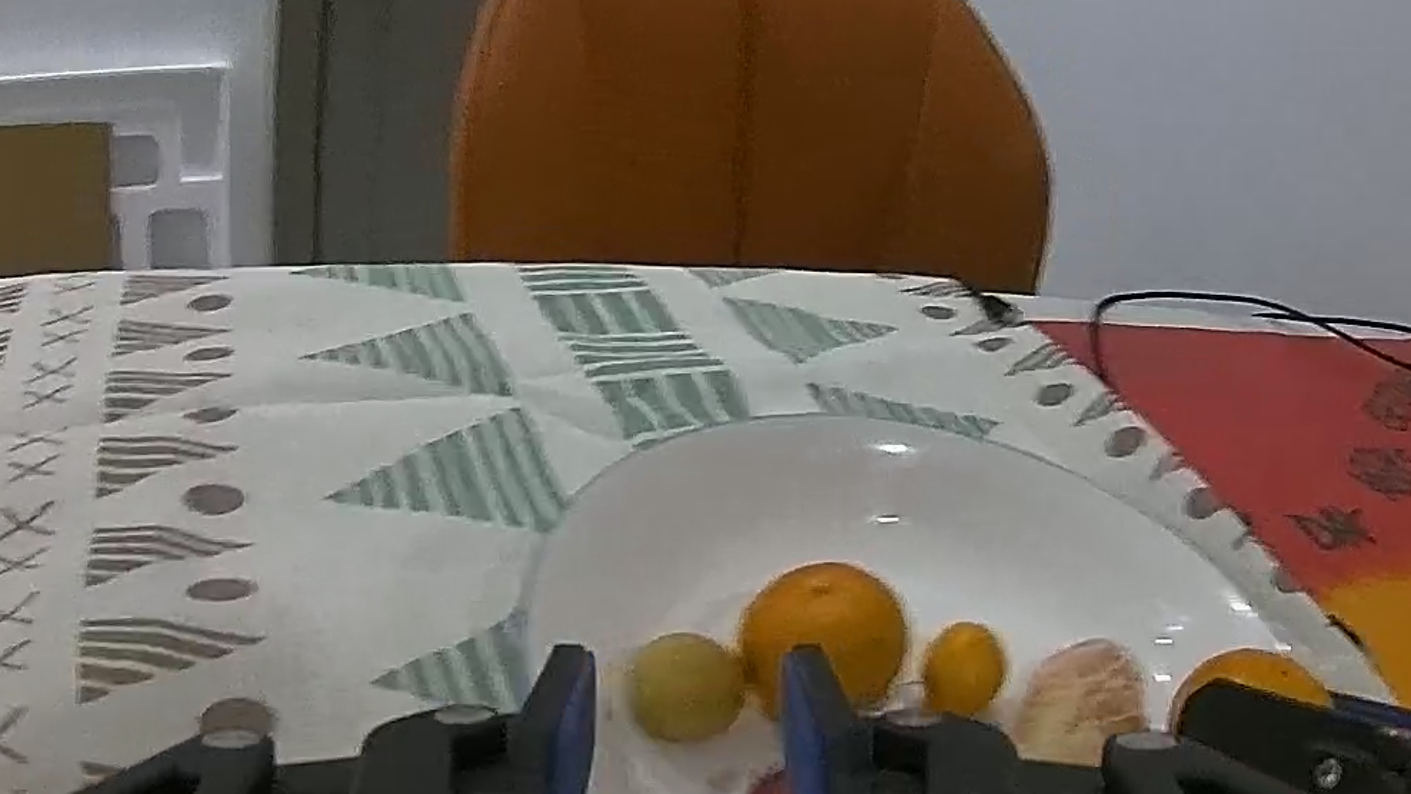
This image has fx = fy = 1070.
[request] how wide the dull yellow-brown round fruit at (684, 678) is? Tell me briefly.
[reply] The dull yellow-brown round fruit at (684, 678): about 26 mm.
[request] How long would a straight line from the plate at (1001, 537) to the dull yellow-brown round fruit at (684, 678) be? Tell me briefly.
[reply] About 124 mm, straight-line.
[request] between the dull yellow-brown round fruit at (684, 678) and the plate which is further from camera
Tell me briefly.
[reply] The plate is further.
